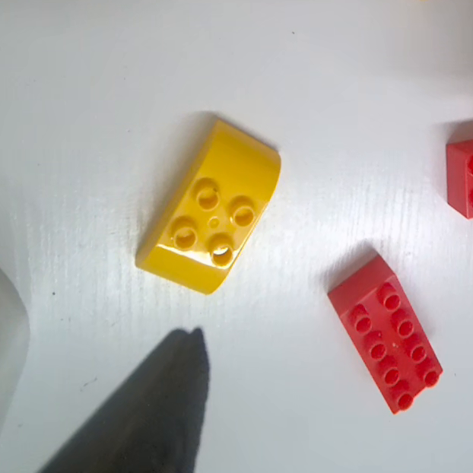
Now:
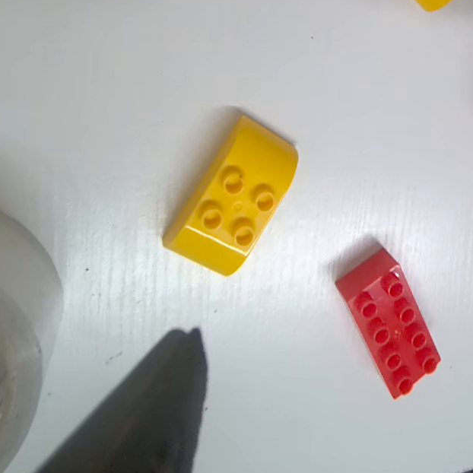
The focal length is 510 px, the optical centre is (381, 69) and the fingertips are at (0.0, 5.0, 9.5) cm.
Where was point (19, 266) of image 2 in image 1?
out of view
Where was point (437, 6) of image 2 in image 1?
out of view
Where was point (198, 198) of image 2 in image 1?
[170, 215]
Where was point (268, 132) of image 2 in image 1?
[247, 138]
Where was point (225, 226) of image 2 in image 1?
[201, 244]
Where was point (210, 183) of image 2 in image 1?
[182, 199]
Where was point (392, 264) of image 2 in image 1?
[387, 273]
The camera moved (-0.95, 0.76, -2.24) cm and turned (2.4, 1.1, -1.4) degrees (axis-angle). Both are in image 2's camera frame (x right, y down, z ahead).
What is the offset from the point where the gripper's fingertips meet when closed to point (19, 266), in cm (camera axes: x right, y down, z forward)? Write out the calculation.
Match in image 1: out of view, so can't triangulate
Depth ~ 18.2 cm
Right of the camera ~ -13.0 cm
Down from the camera ~ 6.6 cm
Offset = (right, down, depth) - fingertips = (-13.0, 6.6, 18.2) - (0.0, 5.0, 9.5) = (-13.0, 1.6, 8.7) cm
Between the fingers? no
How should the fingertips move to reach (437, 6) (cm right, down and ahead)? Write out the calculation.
Match in image 1: out of view, so can't triangulate
Depth ~ 26.1 cm
Right of the camera ~ 2.9 cm
Down from the camera ~ -3.0 cm
Offset = (right, down, depth) - fingertips = (2.9, -3.0, 26.1) - (0.0, 5.0, 9.5) = (2.9, -8.0, 16.6) cm
Between the fingers? no
